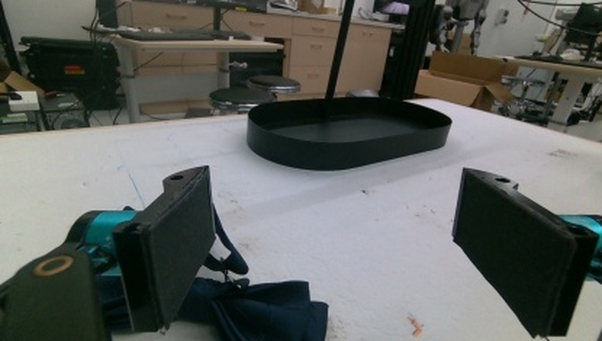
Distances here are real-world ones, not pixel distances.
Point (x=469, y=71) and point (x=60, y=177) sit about 241.2 cm from each other.
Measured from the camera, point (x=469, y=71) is 213.5 cm away.
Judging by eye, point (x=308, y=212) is 24.5 cm from the camera.
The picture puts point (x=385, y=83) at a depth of 336.7 cm.
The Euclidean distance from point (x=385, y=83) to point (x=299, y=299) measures 348.2 cm.
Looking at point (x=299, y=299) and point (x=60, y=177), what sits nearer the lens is point (x=299, y=299).
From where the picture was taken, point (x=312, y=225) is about 22.9 cm away.
